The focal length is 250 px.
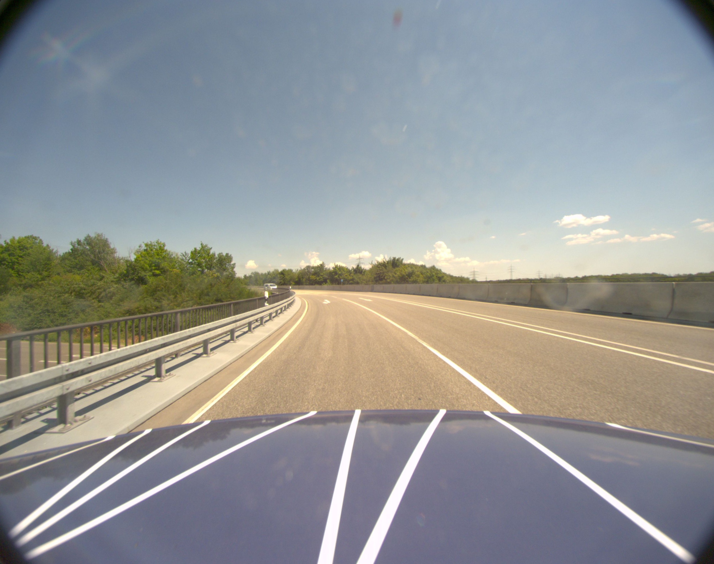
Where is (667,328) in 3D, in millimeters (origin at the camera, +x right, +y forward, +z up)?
(9101, 7386, -1271)

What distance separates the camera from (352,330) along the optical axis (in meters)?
9.20

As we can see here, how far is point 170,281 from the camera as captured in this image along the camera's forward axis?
144 feet

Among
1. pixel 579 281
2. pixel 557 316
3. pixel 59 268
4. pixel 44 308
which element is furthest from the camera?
pixel 59 268

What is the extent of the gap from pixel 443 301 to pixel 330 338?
13225 mm

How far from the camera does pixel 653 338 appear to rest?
6.27 meters

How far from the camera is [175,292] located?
43.7 meters

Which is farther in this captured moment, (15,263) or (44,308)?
(15,263)

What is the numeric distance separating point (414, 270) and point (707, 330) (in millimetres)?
36356

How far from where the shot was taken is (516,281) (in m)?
18.1

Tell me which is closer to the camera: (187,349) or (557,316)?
(187,349)

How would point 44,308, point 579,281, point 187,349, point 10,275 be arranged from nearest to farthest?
1. point 187,349
2. point 579,281
3. point 44,308
4. point 10,275

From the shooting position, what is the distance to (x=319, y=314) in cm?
1436

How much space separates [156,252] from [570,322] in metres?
66.4

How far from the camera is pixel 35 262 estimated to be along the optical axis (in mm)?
47737

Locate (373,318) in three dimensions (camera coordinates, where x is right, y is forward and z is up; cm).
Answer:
(74, 1197, -160)

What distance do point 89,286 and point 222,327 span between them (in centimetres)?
5542

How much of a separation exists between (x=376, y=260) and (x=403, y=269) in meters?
12.7

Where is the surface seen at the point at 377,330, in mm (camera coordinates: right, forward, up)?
(688, 8925, -1614)

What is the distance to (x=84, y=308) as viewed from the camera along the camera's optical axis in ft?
133

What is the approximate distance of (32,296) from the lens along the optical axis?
1620 inches

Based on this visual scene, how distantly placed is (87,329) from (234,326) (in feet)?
156

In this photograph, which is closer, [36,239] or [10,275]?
[10,275]
